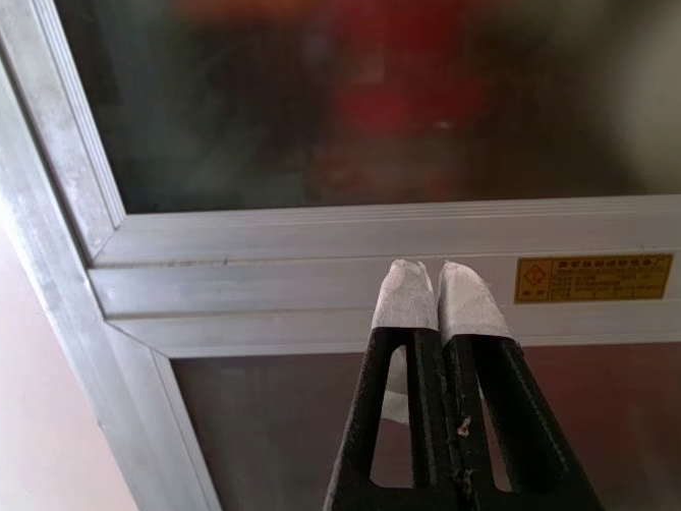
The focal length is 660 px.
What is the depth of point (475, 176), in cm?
36.6
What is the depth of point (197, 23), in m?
0.317
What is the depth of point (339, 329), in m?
0.425
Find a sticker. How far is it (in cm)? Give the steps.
Pixel: (559, 277)
Opposite edges: (517, 280), (668, 276)
Size in the image = sqrt((668 - 517)**2 + (280 - 276)**2) = 151 px
Physical size ~ 8.9 cm
Depth = focal length * physical size / size in the image = 660 * 8.9 / 151 = 38.9 cm
